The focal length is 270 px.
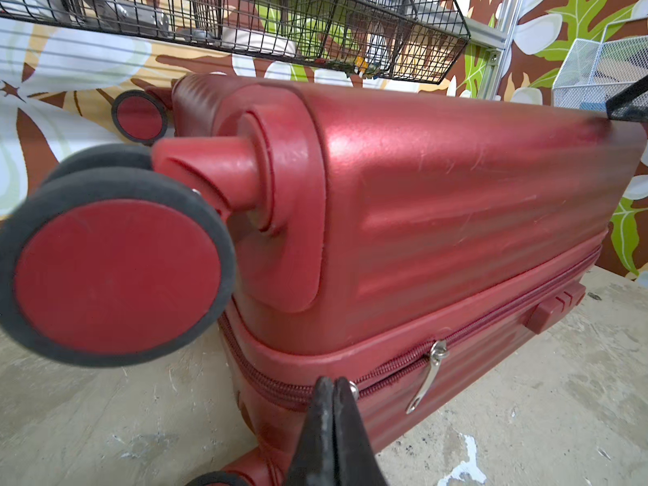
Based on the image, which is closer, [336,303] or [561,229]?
[336,303]

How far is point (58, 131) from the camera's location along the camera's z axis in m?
0.329

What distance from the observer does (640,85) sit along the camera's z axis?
198mm

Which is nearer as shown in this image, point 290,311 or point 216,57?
point 290,311

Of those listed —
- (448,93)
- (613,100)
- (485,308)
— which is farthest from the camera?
(448,93)

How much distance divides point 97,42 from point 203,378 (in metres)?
0.368

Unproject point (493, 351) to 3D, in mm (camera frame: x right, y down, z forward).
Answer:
(148, 88, 233)

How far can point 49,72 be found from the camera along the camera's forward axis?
0.305m

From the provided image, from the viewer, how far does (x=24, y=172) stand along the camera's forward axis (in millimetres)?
328

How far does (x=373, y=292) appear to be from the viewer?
0.119 metres

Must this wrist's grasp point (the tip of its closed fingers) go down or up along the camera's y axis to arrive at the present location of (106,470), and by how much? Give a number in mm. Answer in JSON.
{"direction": "down", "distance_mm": 106}

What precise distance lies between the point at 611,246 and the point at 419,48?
55.7 centimetres

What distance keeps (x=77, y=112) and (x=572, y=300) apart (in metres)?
0.577

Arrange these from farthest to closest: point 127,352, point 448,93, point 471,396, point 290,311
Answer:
point 448,93 > point 471,396 > point 290,311 > point 127,352

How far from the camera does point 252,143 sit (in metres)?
0.090

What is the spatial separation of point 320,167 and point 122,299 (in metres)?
0.067

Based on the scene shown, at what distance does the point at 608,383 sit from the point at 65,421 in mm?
534

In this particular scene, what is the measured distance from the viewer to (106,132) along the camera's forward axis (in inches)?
13.85

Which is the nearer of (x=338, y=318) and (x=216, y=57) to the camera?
(x=338, y=318)

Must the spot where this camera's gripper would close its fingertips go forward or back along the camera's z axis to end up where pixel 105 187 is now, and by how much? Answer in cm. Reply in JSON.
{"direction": "back", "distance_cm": 3.0}

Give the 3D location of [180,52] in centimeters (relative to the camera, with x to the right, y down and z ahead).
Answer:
(-18.7, -23.2, 35.7)

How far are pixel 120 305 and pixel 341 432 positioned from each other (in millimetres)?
67

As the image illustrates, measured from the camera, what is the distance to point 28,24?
0.283 m

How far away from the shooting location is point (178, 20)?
0.245m

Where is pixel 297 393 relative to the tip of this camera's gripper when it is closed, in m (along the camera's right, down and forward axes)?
(-0.015, 0.014, 0.029)

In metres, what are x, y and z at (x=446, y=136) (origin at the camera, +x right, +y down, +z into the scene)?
(0.051, -0.042, 0.112)

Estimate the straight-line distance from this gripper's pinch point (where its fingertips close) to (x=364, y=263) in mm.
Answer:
46
